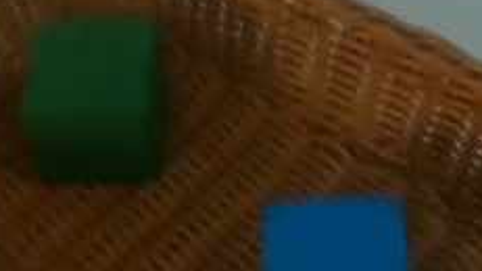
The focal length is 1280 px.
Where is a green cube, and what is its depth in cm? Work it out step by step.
Location: (97, 103)
Edge pixels: (94, 19), (94, 182)
Apparent size = 182 - 19 = 163 px
Actual size ≈ 6.5 cm
Depth = focal length × actual size / apparent size = 1280 × 6.5 / 163 = 51.0 cm
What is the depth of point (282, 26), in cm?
53.3
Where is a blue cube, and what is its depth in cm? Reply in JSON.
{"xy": [336, 253], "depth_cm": 43.8}
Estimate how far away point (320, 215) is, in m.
0.449
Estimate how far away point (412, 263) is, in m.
0.498
